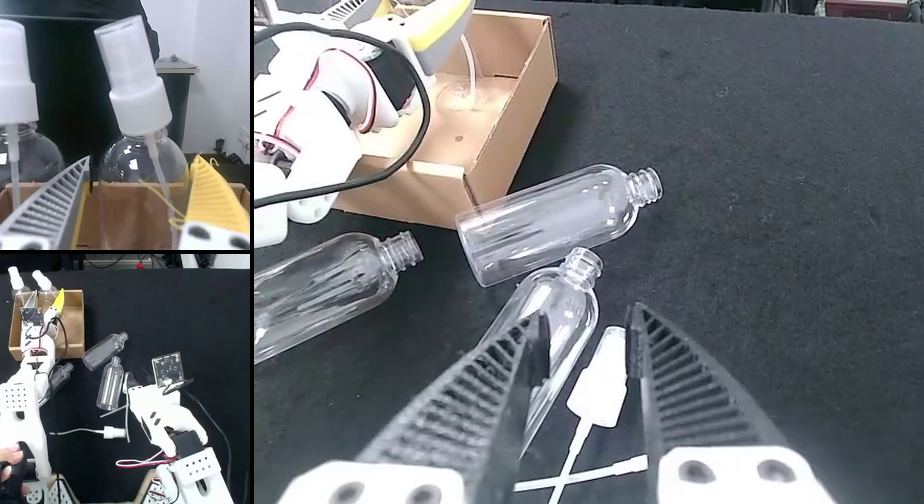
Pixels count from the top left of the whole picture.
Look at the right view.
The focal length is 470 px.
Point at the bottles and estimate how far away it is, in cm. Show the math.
Pixel: (556, 223)
Endpoints: (466, 253), (660, 181)
Apparent span = √((660 - 466)² + (253 - 181)²) = 207 px
Physical span ≈ 11.1 cm
Depth = focal length × physical span / apparent span = 470 × 11.1 / 207 = 25.2 cm
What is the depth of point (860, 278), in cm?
24.3
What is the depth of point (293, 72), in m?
0.212
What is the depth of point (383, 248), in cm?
24.7
